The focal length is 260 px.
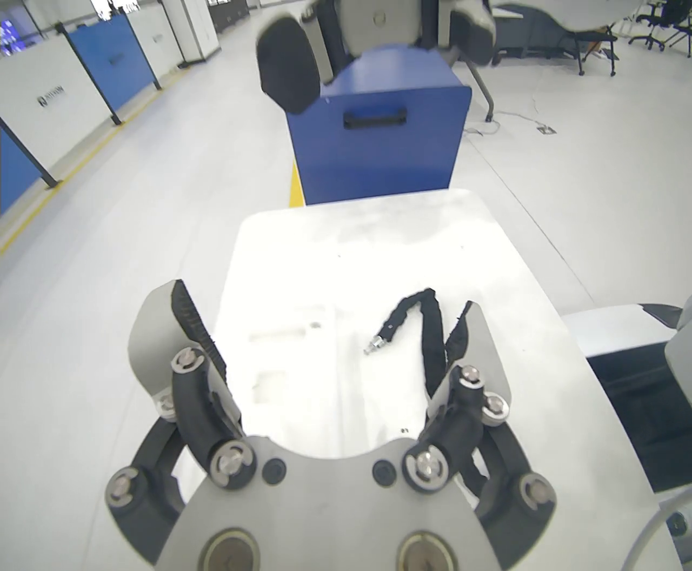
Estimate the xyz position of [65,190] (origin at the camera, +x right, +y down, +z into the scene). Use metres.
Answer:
(-2.579, -0.965, 2.315)

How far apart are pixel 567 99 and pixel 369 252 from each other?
11.377 ft

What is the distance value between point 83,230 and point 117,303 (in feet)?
3.286

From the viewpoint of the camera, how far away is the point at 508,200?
157.1 centimetres

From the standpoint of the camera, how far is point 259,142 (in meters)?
2.348

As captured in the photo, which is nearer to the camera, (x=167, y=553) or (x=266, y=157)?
(x=167, y=553)

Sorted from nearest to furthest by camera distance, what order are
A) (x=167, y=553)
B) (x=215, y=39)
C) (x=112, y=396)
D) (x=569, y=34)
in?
(x=167, y=553), (x=112, y=396), (x=569, y=34), (x=215, y=39)

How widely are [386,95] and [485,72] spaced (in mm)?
3792

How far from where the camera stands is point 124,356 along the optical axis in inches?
45.63

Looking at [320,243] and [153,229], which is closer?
[320,243]

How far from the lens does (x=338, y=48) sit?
0.595 feet

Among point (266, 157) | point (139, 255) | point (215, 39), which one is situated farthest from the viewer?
point (215, 39)

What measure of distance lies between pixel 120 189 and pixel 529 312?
2904 millimetres

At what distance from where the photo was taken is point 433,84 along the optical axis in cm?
53.0

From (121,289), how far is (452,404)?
181.7 centimetres

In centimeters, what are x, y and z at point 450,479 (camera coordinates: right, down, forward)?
(2.7, 4.3, 5.7)

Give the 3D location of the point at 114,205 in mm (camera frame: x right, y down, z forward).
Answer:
(-1748, -684, 1995)

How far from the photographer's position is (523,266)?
48.3 centimetres

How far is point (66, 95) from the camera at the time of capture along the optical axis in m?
2.541

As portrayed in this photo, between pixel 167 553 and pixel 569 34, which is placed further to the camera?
pixel 569 34

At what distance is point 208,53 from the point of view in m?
4.808

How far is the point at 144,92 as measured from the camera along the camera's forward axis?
4.066 meters

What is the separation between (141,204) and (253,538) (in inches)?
98.44
